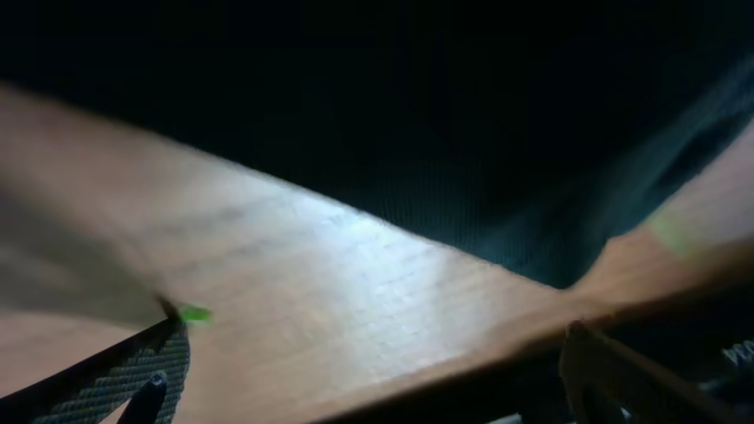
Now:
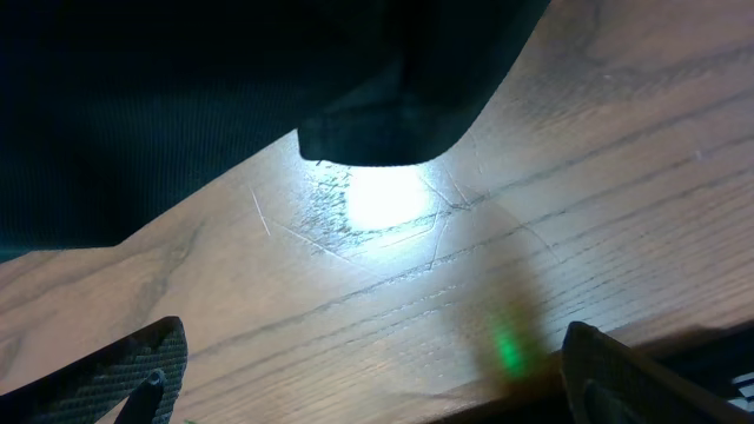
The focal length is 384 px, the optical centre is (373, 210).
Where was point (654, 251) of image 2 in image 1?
out of view
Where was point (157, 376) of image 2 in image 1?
on the gripper
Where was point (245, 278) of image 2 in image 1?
out of view
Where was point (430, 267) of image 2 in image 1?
out of view
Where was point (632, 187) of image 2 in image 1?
out of view
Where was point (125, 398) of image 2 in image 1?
on the gripper
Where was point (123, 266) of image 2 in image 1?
out of view
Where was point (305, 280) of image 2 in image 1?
out of view
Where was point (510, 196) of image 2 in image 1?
out of view
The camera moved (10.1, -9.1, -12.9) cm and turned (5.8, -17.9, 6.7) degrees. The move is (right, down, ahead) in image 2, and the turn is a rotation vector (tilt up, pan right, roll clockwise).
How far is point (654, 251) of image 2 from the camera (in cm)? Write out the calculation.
Same point in image 1: out of view, so can't triangulate
Estimated depth ≈ 16.5 cm
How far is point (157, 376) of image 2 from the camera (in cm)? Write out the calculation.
Same point in image 1: it moves with the camera, so can't triangulate
Estimated depth ≈ 8.2 cm
